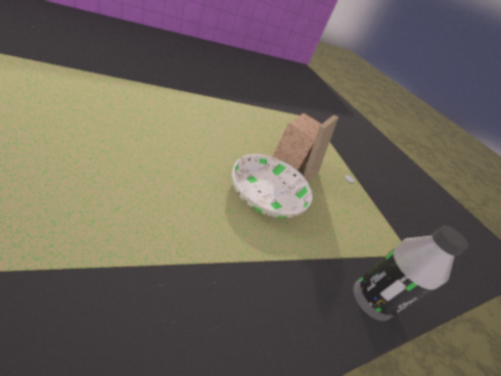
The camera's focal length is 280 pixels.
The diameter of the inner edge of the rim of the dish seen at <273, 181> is 13 cm.
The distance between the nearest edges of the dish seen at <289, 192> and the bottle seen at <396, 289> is 12 cm.
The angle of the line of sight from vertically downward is 51°.
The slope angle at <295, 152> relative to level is 90°.
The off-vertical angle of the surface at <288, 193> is 90°.
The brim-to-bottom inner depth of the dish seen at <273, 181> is 2 cm.
